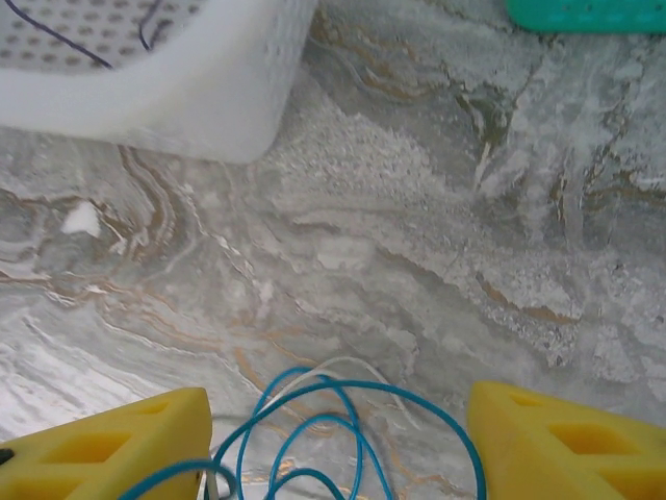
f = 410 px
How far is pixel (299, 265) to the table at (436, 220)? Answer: 61 millimetres
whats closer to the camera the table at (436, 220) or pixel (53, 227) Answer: the table at (436, 220)
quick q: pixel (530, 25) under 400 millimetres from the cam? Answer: yep
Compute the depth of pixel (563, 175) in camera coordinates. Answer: 164 millimetres
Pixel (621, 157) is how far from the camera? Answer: 162 millimetres
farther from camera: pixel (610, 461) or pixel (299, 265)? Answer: pixel (299, 265)
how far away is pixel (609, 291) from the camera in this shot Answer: 151 millimetres
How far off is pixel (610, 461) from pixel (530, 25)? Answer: 178 millimetres
